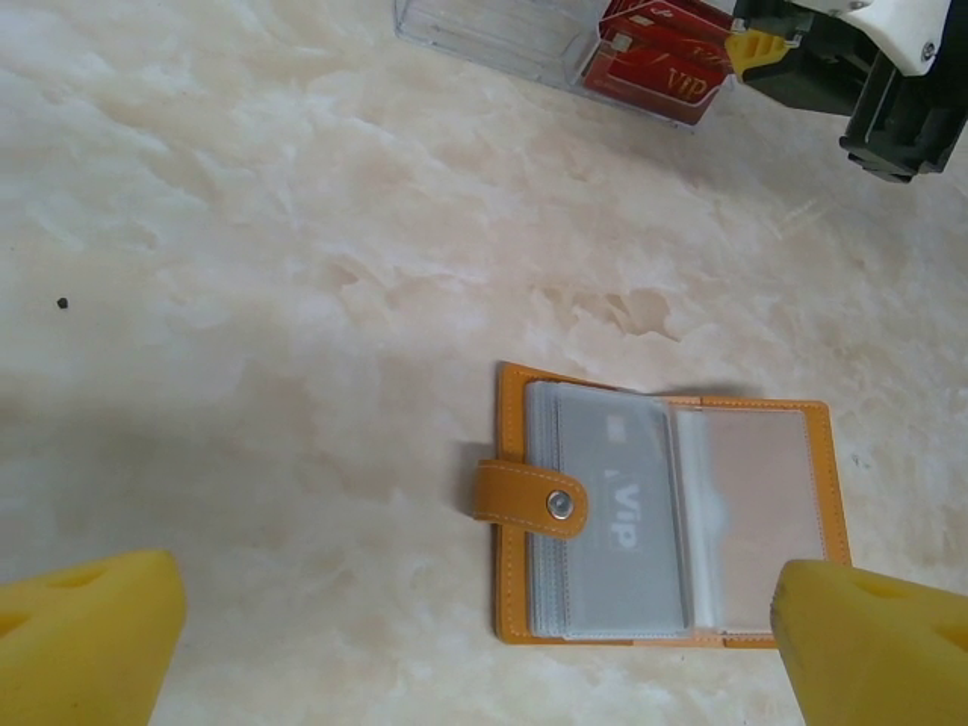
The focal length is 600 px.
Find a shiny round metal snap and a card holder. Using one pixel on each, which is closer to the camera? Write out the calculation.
Shiny round metal snap: at (560, 499), depth ≈ 20.2 cm
Card holder: at (753, 490), depth ≈ 25.4 cm
Depths: 20.2 < 25.4
Closer: shiny round metal snap
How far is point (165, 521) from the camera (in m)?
0.17
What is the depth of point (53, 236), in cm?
18.4
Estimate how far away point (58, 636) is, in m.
0.07
